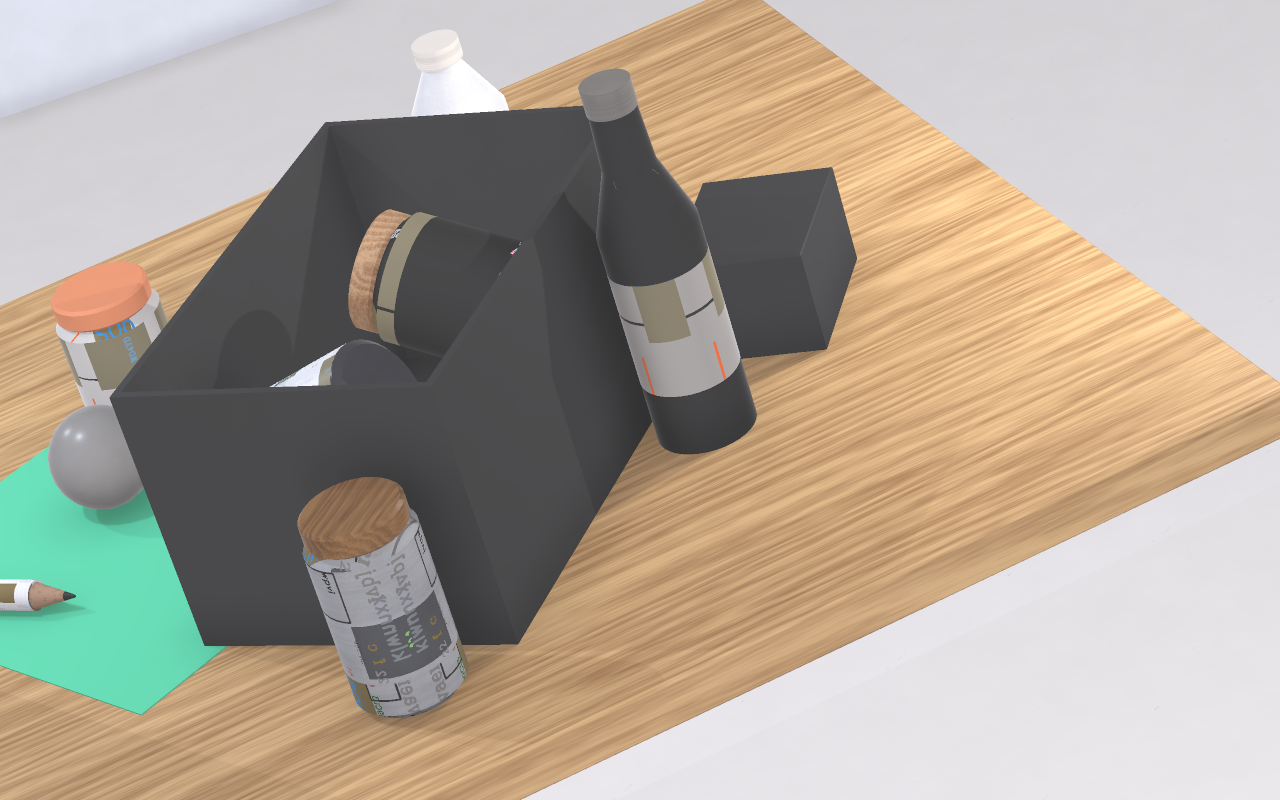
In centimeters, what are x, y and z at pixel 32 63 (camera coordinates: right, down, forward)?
(-74.7, -41.4, 516.0)

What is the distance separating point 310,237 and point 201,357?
0.486 ft

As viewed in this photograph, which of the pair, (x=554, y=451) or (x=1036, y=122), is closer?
(x=554, y=451)

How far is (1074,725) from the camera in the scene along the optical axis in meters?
3.532

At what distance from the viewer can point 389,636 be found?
224.1 cm

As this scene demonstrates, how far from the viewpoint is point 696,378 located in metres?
2.404

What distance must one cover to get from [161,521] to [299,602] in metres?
0.090

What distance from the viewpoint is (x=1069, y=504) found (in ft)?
7.531

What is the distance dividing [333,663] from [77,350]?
34.8 cm

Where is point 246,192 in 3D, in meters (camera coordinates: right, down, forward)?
(-0.452, -0.238, 4.822)

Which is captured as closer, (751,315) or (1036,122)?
(751,315)

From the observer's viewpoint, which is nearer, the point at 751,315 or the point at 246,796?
the point at 246,796

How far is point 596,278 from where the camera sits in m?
2.409

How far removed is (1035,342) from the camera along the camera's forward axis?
2.437 metres

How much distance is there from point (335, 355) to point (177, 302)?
464mm

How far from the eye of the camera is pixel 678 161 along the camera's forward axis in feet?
9.024

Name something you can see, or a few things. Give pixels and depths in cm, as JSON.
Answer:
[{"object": "ball", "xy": [93, 459], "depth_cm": 251.4}]

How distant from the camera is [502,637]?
7.569ft
